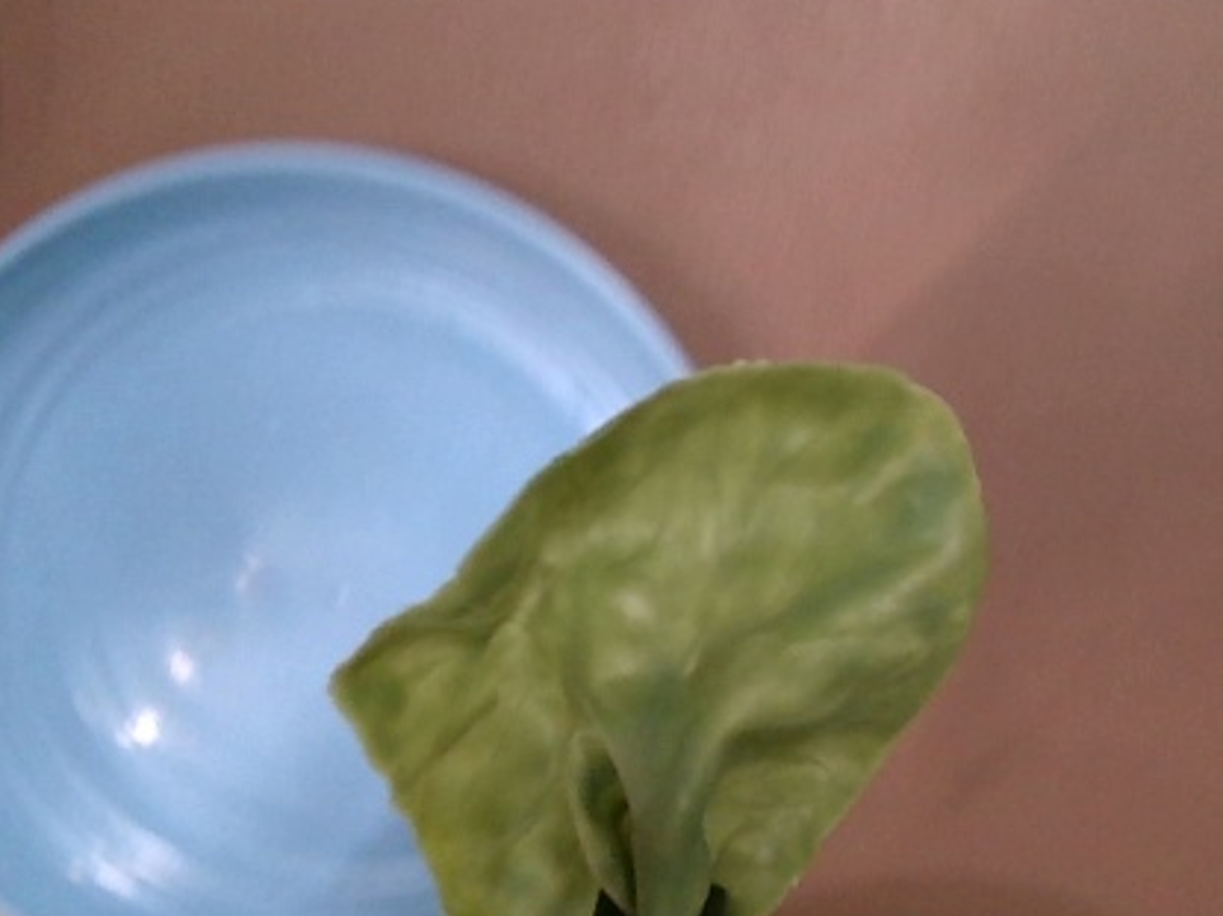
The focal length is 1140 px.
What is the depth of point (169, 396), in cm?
26.4
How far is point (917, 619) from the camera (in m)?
0.149
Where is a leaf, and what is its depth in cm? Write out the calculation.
Location: (661, 675)
Opposite edges: (489, 531), (872, 773)
Span in pixels = √((872 − 489)² + (773 − 531)²) = 453 px
Physical span ≈ 6.0 cm
Distance = focal length × physical span / span in pixels = 1140 × 6.0 / 453 = 15.1 cm
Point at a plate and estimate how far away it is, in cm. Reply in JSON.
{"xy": [231, 404], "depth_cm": 26.6}
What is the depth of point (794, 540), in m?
0.147
